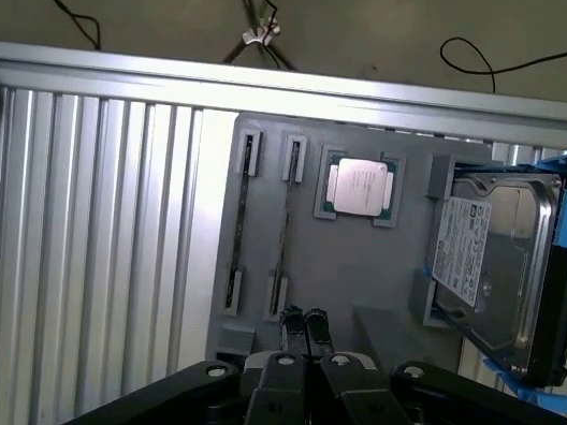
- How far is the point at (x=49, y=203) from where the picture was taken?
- About 348 millimeters
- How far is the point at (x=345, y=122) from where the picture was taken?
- About 342 millimeters
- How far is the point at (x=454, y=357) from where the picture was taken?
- About 355 millimeters
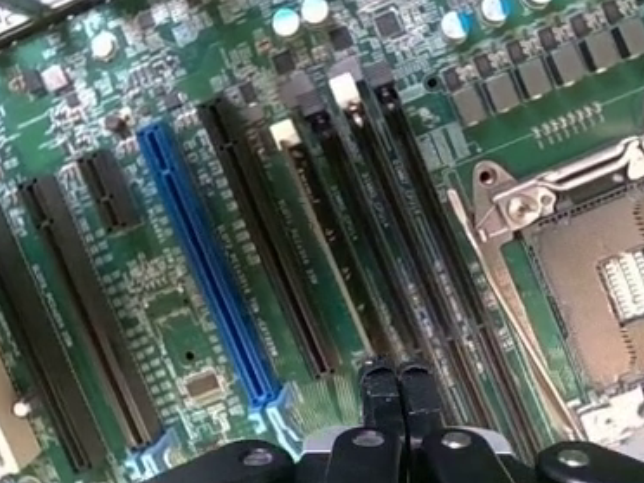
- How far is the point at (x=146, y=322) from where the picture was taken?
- About 220 millimeters
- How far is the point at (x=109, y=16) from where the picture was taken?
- About 209 millimeters
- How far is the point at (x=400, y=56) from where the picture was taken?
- About 202 millimeters
